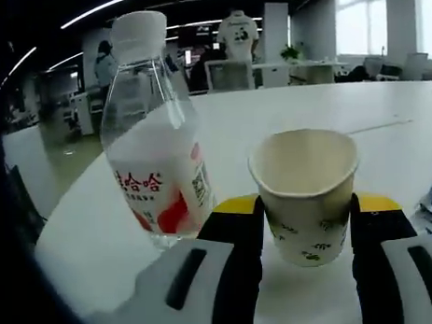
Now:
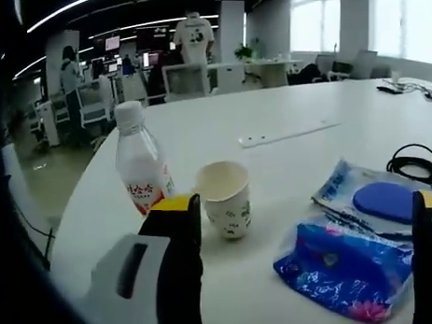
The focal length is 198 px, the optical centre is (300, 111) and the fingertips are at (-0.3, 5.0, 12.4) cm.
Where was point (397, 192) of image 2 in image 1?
out of view
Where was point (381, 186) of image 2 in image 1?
out of view
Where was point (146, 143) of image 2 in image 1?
[164, 98]
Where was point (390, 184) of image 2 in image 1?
out of view
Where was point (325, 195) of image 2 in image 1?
out of view
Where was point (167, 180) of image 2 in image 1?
[196, 172]
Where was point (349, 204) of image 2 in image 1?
out of view
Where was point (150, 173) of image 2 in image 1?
[167, 153]
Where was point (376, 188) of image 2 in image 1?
out of view
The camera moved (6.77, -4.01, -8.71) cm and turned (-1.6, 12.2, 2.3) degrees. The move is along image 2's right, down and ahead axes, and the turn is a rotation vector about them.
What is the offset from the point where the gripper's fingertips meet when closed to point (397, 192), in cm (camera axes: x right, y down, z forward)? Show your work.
Same point in image 1: out of view, so can't triangulate
Estimated depth ≈ 26.2 cm
Right of the camera ≈ 15.1 cm
Down from the camera ≈ 12.6 cm
Offset = (right, down, depth) − fingertips = (15.1, 12.6, 26.2) − (-0.3, 5.0, 12.4) = (15.4, 7.6, 13.8) cm
Between the fingers? no
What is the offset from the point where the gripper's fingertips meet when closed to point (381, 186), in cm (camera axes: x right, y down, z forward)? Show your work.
Same point in image 1: out of view, so can't triangulate
Estimated depth ≈ 28.0 cm
Right of the camera ≈ 12.7 cm
Down from the camera ≈ 11.8 cm
Offset = (right, down, depth) − fingertips = (12.7, 11.8, 28.0) − (-0.3, 5.0, 12.4) = (13.0, 6.8, 15.6) cm
Between the fingers? no
